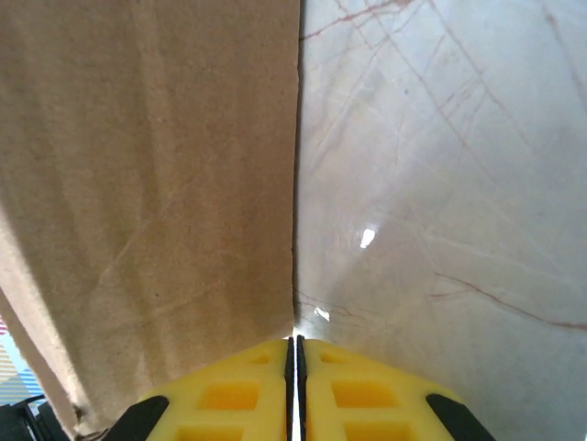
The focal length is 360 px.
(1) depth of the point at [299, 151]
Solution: It's roughly 73 mm from the lens.
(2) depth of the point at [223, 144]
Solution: It's roughly 68 mm from the lens.
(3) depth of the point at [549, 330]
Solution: It's roughly 53 mm from the lens.
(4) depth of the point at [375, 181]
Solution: It's roughly 63 mm from the lens.
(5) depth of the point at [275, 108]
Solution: It's roughly 70 mm from the lens.
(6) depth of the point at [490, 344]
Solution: It's roughly 58 mm from the lens.
